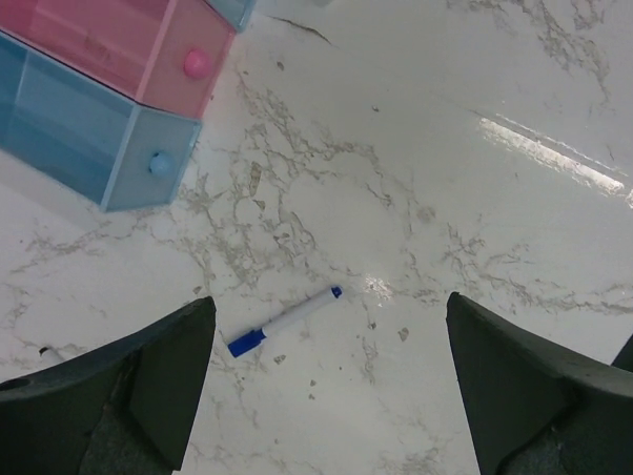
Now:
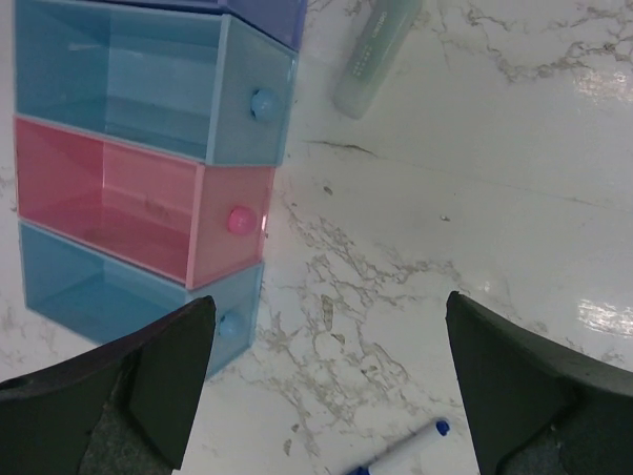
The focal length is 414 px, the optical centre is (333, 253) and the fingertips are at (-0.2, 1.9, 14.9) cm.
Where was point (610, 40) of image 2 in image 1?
out of view
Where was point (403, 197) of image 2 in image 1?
[345, 84]
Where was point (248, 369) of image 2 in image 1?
[161, 227]
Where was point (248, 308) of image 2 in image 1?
[178, 161]
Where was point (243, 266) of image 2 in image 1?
[186, 113]
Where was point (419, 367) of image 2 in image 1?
[326, 237]
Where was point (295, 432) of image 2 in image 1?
[197, 294]
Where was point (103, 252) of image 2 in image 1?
[38, 50]
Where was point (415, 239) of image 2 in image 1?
[348, 122]
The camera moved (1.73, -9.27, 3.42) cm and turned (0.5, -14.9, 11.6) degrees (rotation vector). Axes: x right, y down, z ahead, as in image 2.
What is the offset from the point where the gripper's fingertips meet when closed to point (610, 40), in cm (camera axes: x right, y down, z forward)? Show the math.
Same point in image 1: out of view, so can't triangulate
Estimated depth ~ 20.3 cm
Right of the camera ~ 13.8 cm
Down from the camera ~ -10.6 cm
Offset = (right, down, depth) - fingertips = (13.8, -10.6, 20.3) - (-0.2, 1.9, 14.9) = (14.0, -12.5, 5.4) cm
Would the fingertips close on that exact spot? no
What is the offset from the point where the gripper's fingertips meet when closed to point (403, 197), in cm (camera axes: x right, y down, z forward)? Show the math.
Same point in image 1: (345, 84)
Lens distortion: small
With the camera's turn undone = (345, 84) rotated by (-0.5, 14.9, -11.6) degrees = (419, 73)
Parallax in y = 73 - 197 = -124 px
Pixels from centre = 73 - 253 = -180 px
Depth = (focal length * move down - pixels from centre * move ahead) / parallax = (414 * (-9.27) - (-180) * 3.42) / (-124) = (-3837.78 - (-615.6)) / (-124) = -3222.18 / (-124) = 26.0 cm
Right of the camera = (x - centre x) * depth / focal length = (403 - 333) * 26.0 / 414 = 4.4 cm
Down from the camera = (y - centre y) * depth / focal length = (197 - 253) * 26.0 / 414 = -3.5 cm
Offset = (right, down, depth) - fingertips = (4.4, -3.5, 26.0) - (-0.2, 1.9, 14.9) = (4.6, -5.4, 11.1) cm
Would the fingertips close on that exact spot? no
